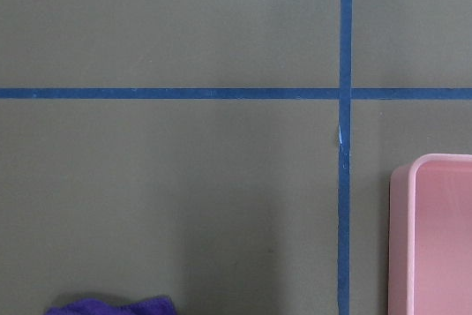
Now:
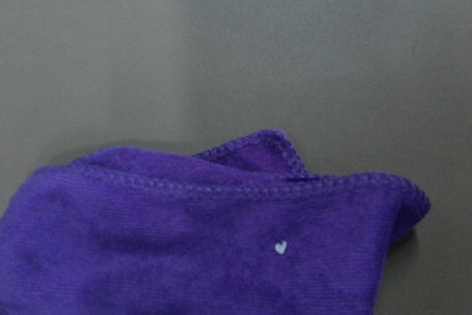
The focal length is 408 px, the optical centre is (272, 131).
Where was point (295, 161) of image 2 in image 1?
[174, 314]
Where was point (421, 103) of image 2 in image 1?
[236, 292]
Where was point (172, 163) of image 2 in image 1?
[113, 313]
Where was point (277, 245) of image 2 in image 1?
out of view
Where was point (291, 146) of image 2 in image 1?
[172, 307]
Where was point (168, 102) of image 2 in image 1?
[116, 276]
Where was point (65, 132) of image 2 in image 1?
[65, 284]
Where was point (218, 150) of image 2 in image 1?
[138, 304]
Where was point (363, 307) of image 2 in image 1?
out of view
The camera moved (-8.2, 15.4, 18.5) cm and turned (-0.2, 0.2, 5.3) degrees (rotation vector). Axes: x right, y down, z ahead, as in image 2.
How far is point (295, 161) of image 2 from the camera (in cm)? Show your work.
In image 1: (174, 314)
Lens distortion: small
Corrected for the turn = (174, 314) rotated by (0.2, -0.2, -5.3) degrees = (190, 321)
Parallax in y = 321 − 161 = 160 px
Pixels from centre = 321 − 131 = 190 px
Depth = (focal length × move down − pixels from centre × move ahead) / parallax = (408 × 15.4 − 190 × 18.5) / 160 = (6283.2 − 3515) / 160 = 2768.2 / 160 = 17.3 cm
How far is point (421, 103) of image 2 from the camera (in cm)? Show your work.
In image 1: (236, 292)
Lens distortion: small
Corrected for the turn = (236, 292) rotated by (0.2, -0.2, -5.3) degrees = (250, 293)
Parallax in y = 293 − 103 = 190 px
Pixels from centre = 293 − 131 = 162 px
Depth = (focal length × move down − pixels from centre × move ahead) / parallax = (408 × 15.4 − 162 × 18.5) / 190 = (6283.2 − 2997) / 190 = 3286.2 / 190 = 17.3 cm
